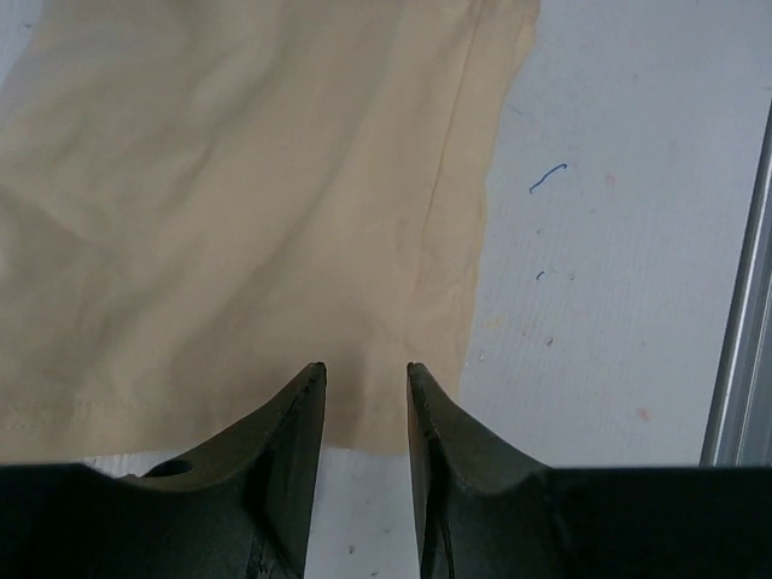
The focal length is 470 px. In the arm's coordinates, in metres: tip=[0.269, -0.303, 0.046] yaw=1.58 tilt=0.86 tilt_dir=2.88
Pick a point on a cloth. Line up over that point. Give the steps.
Cloth: at (243, 181)
Spot straight below the gripper: (343, 353)
Error right in the picture ≈ -0.037 m
Error up in the picture ≈ 0.063 m
Picture right, in the arm's axes = (cos(yaw), sin(yaw)) = (cos(1.58), sin(1.58)) = (-0.009, 1.000)
Picture up, in the arm's axes = (-sin(yaw), cos(yaw)) = (-1.000, -0.009)
Move = error right × picture right + error up × picture up = -0.037 × (-0.009, 1.000) + 0.063 × (-1.000, -0.009) = (-0.063, -0.038) m
Target = tip + move = (0.269, -0.303) + (-0.063, -0.038) = (0.206, -0.341) m
Length of the move = √((-0.063)² + (-0.038)²) = 0.074 m
Lined up to begin with (within 0.02 m)? 0.074 ≥ 0.02, so no
